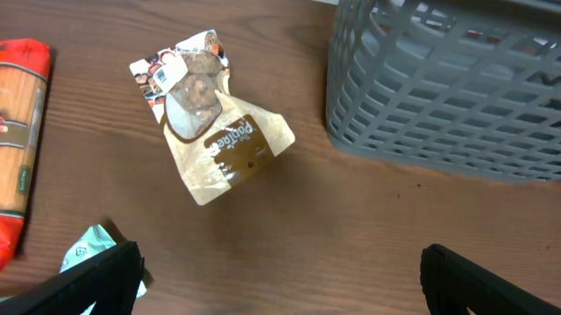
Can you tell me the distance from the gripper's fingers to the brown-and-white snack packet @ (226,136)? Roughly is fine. 268 mm
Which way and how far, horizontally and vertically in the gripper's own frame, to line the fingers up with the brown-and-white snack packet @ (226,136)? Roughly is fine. 68 mm left / 57 mm down
